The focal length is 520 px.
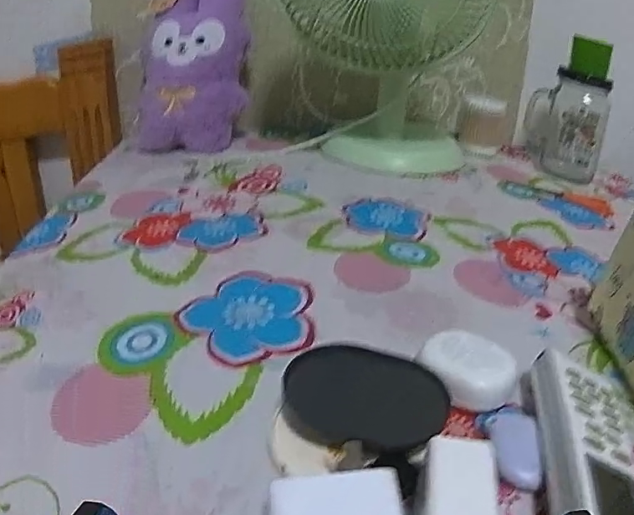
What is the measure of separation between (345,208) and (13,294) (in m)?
0.279

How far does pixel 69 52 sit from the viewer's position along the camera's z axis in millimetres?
584

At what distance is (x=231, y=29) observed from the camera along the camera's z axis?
569 millimetres

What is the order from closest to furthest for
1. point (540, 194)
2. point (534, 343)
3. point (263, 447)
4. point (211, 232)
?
point (263, 447)
point (534, 343)
point (211, 232)
point (540, 194)

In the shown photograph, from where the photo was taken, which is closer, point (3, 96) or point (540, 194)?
point (540, 194)

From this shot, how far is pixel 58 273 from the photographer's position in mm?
348

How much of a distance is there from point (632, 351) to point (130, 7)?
677 mm

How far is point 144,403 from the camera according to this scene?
23.8cm

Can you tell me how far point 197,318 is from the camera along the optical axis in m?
0.301

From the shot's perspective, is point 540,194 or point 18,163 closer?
point 540,194

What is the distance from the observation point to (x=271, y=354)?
0.902 ft

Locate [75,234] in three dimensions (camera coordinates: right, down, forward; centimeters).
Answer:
(-20.3, -2.7, 40.4)

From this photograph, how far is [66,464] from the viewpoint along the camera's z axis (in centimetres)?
20.1

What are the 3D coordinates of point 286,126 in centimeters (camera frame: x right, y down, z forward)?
(-4.2, -18.0, 69.0)

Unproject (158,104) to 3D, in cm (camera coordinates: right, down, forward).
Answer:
(-18.4, -18.6, 56.9)

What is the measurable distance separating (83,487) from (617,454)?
0.774ft

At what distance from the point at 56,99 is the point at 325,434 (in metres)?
0.622

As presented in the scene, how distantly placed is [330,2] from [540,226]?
11.15 inches

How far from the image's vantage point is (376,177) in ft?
1.730

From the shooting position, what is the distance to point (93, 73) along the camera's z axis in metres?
0.600

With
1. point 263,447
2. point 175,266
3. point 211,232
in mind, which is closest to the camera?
point 263,447

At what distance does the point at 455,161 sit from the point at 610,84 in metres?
0.224

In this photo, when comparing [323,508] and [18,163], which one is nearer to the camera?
[323,508]
